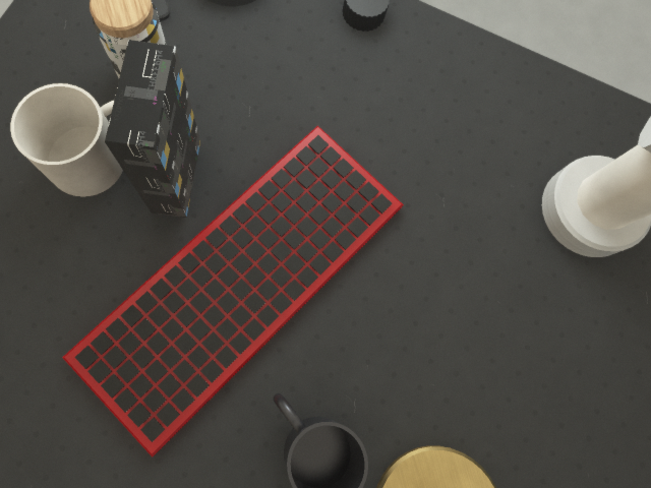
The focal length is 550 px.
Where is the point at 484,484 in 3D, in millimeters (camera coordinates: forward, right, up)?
(531, 151, -230)

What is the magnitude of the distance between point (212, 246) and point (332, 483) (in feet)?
0.856

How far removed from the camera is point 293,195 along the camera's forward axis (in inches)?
22.86

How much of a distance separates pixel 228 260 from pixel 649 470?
472mm

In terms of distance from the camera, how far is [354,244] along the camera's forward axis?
577 millimetres

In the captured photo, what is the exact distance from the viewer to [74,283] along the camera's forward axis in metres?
0.549

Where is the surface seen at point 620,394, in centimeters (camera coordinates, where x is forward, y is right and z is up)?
(58.2, 30.4, -15.6)

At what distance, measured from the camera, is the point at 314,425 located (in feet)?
1.512

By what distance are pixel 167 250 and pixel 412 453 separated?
0.319 metres

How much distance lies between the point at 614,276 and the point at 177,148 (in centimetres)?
48.2

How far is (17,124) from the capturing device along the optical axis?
50.3 cm

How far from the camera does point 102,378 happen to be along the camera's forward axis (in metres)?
0.513

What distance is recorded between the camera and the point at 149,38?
1.698 ft

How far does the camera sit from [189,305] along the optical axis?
0.543 m

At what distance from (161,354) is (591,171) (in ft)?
1.607

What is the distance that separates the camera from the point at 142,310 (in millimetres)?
536

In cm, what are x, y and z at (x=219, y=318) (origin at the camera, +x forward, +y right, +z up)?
(54.0, -10.6, -7.4)

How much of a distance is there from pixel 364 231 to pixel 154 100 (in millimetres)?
259
